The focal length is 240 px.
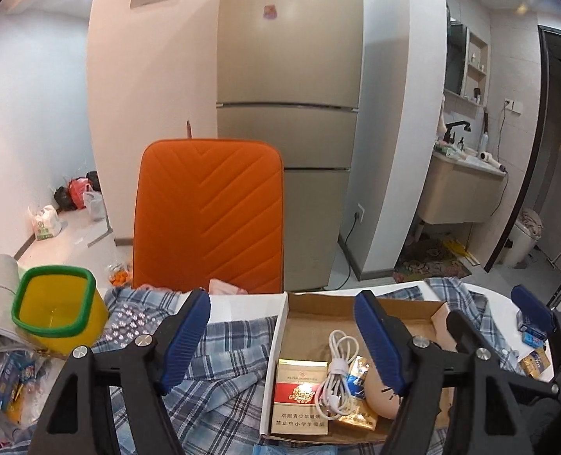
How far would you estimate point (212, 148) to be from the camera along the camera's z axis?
45.8 centimetres

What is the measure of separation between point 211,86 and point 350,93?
0.762 metres

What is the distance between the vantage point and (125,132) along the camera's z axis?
1134 mm

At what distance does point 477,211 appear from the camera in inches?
48.49

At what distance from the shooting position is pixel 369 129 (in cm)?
117.8

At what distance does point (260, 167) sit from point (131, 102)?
1.175 metres

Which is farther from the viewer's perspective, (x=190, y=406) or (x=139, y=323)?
(x=139, y=323)

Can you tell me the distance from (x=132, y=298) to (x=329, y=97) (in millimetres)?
828

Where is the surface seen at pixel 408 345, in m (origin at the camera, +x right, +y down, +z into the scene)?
(0.046, 0.042, 0.070)

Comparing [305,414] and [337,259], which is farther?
[337,259]

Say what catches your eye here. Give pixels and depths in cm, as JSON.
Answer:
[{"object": "blue plaid cloth", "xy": [223, 359], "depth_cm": 25.0}, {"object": "open cardboard box", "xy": [399, 308], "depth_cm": 29.0}, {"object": "fridge", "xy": [289, 86], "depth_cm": 71.6}]

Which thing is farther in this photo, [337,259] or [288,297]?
[337,259]

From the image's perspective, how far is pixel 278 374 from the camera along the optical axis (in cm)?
21.9

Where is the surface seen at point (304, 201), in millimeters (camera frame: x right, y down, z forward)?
(96, -105, 970)

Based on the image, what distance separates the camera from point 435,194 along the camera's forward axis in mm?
1131

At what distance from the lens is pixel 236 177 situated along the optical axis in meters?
0.464

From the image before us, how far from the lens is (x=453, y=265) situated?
1501 millimetres

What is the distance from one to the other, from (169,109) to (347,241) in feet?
4.491
